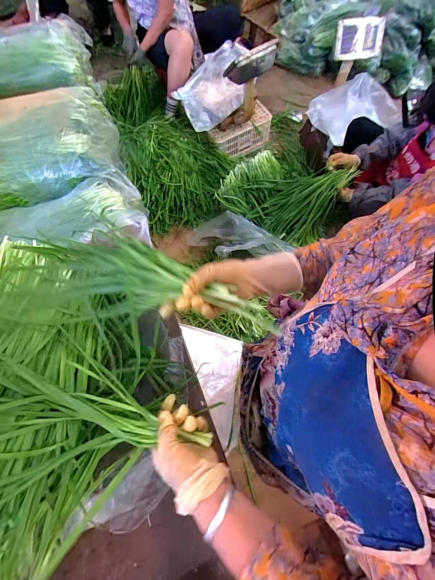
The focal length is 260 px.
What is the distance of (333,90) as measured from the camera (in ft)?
4.637

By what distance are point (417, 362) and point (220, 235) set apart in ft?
3.662

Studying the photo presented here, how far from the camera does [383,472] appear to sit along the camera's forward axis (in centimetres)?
19.6

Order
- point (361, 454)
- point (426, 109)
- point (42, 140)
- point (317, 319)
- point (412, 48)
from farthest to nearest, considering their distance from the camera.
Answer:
point (412, 48)
point (42, 140)
point (426, 109)
point (317, 319)
point (361, 454)

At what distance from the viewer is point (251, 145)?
5.296 ft

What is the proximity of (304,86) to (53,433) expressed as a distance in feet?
7.860

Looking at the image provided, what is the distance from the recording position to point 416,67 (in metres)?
1.709

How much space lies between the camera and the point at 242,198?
1233mm

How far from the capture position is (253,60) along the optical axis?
113.7 centimetres

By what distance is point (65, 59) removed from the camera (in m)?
1.225

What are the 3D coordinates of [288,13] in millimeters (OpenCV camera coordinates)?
(467, -1808, 1702)

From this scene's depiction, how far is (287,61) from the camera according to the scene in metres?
1.752

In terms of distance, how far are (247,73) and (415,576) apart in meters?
1.563

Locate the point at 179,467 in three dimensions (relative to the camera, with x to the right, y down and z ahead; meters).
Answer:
(-0.045, 0.209, 0.306)

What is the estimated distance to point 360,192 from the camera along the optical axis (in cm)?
113.6

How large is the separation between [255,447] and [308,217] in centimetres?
99.7

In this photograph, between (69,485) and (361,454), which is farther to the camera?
(69,485)

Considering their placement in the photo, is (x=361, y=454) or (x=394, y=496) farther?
(x=361, y=454)

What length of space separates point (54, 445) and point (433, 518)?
440 millimetres

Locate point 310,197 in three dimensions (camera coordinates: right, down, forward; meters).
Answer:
(0.414, -0.412, 1.158)

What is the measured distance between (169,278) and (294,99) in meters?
2.154

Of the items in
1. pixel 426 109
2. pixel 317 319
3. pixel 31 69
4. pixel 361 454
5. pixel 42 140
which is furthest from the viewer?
pixel 31 69
